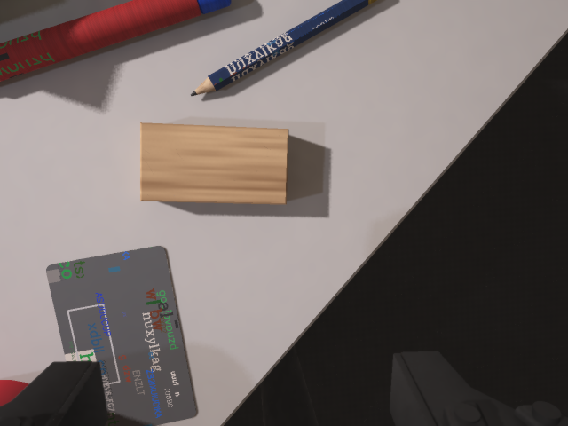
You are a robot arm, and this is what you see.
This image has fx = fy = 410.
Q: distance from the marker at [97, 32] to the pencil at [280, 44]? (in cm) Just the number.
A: 7.7
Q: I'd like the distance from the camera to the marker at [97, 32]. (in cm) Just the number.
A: 16.9
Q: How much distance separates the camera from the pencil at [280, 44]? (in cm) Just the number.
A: 18.2
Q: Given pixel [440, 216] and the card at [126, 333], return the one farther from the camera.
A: pixel [440, 216]
